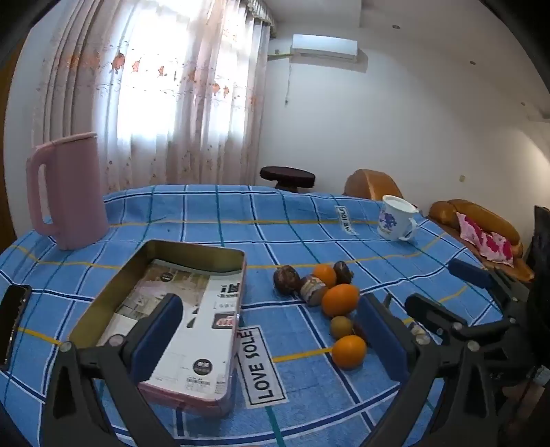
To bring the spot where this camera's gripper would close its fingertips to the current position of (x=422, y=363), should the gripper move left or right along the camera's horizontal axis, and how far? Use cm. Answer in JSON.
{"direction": "right", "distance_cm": 5.4}

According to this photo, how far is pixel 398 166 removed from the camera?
2.15 m

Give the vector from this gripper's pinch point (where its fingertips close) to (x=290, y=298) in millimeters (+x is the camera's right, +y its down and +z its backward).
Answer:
(28, 48, -137)

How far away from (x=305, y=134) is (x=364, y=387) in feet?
8.57

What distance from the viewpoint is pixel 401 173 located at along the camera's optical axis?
7.132 feet

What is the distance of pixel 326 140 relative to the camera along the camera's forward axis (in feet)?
7.55

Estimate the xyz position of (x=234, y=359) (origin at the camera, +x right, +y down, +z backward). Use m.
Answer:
(-0.033, 0.122, -0.178)

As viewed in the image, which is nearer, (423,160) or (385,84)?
(385,84)

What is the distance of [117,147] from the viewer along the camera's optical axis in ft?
2.58

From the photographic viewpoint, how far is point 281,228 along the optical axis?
450mm

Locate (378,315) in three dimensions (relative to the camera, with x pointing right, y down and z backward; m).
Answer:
(0.050, 0.037, -0.082)

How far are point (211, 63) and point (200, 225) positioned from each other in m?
1.54

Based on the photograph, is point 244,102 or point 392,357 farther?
point 244,102

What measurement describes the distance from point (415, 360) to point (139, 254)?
29.9 centimetres

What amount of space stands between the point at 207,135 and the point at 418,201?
2.58 m

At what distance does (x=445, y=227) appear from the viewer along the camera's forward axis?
177.7 centimetres

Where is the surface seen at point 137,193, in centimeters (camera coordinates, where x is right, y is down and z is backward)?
(-31.0, -9.9, -41.8)

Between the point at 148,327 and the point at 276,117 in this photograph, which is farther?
the point at 276,117

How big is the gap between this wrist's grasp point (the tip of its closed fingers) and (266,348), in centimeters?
10.2

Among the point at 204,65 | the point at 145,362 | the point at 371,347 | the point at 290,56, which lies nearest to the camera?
the point at 145,362

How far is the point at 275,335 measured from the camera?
0.21 m

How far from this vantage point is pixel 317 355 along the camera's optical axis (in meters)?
0.19

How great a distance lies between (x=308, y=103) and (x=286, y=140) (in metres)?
0.56

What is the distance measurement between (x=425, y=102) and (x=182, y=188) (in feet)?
9.69

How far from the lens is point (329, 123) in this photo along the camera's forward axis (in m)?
2.21

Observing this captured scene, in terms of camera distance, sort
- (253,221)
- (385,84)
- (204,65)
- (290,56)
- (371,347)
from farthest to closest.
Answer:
1. (290,56)
2. (385,84)
3. (204,65)
4. (253,221)
5. (371,347)

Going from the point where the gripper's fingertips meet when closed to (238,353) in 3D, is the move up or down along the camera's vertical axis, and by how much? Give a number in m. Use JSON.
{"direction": "down", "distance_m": 0.083}
